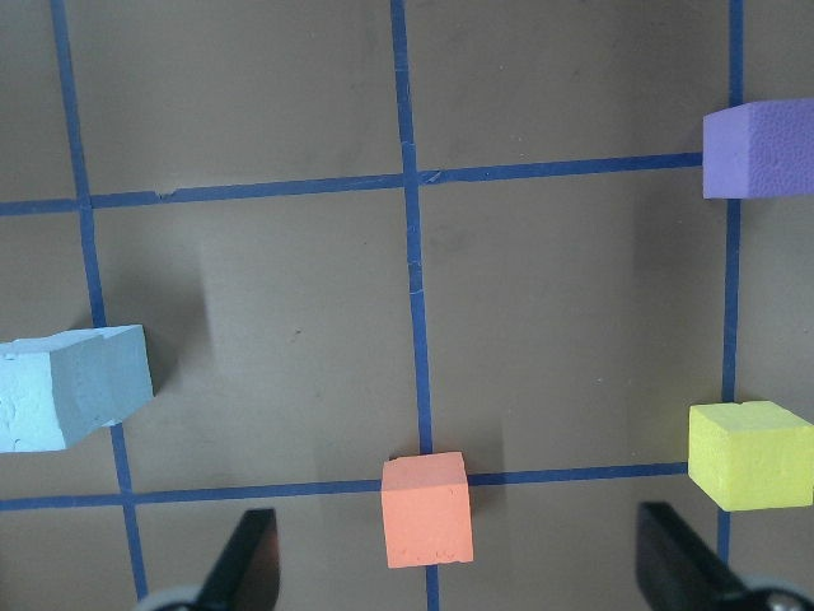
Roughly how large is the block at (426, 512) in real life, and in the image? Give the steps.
Actual span: about 7.7 cm
Edge pixels: (421, 456), (431, 564)
Span in pixels = sqrt((431 - 421)^2 + (564 - 456)^2) = 108 px
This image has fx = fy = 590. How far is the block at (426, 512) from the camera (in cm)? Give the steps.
Distance from the camera = focal length * actual span / span in pixels = 590 * 7.7 / 108 = 42.1 cm
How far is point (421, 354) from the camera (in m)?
0.454
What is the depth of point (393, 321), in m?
0.450
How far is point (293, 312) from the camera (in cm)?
45.0
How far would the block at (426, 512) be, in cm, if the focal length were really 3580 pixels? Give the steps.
Distance from the camera = focal length * actual span / span in pixels = 3580 * 7.7 / 108 = 255.2 cm
